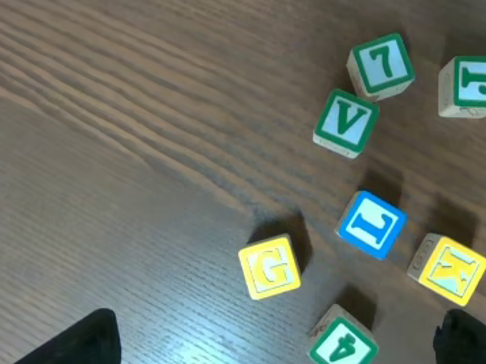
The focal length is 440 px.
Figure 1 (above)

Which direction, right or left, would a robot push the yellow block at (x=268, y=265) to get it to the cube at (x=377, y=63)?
right
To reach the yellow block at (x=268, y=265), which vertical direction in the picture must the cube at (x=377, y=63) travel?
down
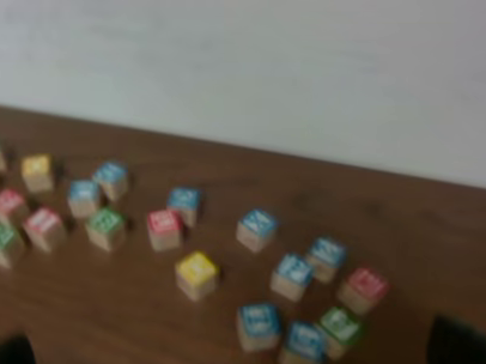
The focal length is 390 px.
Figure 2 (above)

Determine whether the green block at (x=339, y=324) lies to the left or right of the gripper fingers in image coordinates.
right
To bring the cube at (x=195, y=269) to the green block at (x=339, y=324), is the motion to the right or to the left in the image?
right
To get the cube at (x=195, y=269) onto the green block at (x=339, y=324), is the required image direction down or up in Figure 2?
down
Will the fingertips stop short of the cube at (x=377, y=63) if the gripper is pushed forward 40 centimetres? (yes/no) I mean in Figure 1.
no
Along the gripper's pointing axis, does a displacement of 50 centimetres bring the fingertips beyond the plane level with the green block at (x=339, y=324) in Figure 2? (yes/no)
yes
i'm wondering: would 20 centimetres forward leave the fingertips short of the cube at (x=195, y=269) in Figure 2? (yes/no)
yes
